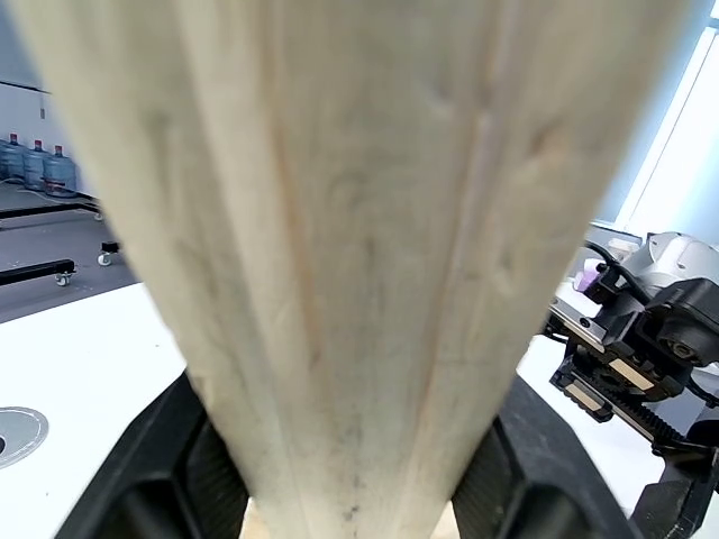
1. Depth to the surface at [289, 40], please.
I'd say 3.6 centimeters.
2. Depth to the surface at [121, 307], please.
I'd say 40.8 centimeters.
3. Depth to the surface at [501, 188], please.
I'd say 4.3 centimeters.
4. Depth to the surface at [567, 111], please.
I'd say 4.0 centimeters.
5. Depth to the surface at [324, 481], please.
I'd say 6.4 centimeters.
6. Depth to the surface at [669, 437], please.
I'd say 17.9 centimeters.
